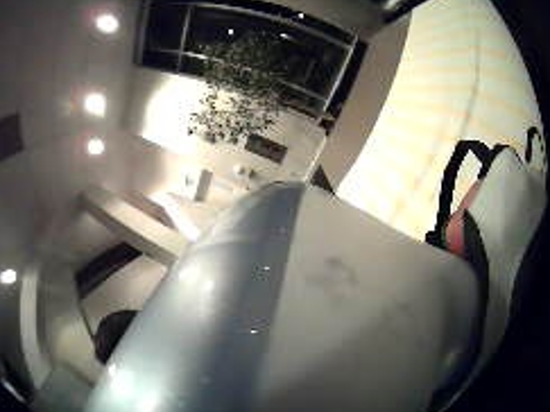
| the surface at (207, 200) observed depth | 348.7 cm |
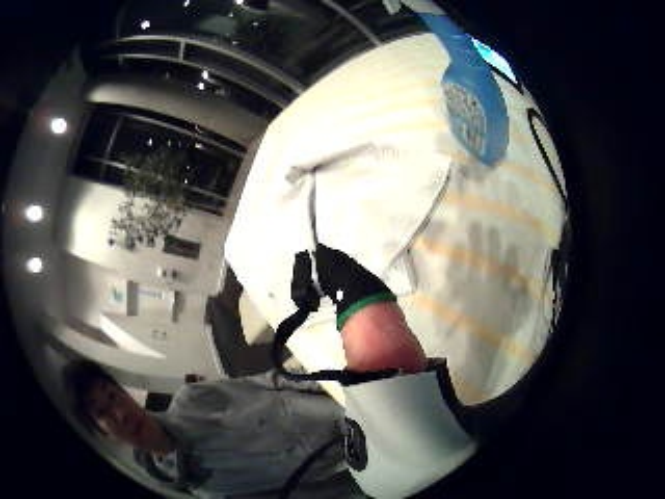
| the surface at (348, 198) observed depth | 24.5 cm |
